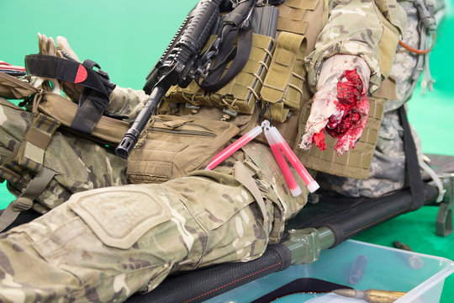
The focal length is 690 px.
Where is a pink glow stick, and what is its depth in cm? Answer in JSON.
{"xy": [292, 158], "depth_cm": 128.5}
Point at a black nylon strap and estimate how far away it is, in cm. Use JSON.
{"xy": [412, 162], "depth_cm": 160.0}
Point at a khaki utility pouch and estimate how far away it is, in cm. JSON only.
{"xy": [176, 147], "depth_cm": 127.2}
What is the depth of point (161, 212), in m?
1.022
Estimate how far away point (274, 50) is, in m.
1.340
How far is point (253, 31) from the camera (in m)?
1.355
